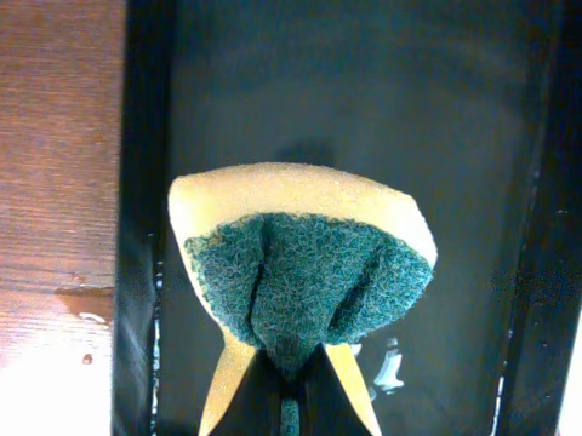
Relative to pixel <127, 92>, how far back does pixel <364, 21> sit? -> 2.6 centimeters
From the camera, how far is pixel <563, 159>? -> 17.0 centimeters
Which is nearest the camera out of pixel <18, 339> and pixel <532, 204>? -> pixel <532, 204>
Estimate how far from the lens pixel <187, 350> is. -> 20.6 centimeters
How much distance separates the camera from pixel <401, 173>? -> 19.0 centimeters
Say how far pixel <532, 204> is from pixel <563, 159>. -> 2.5 centimeters
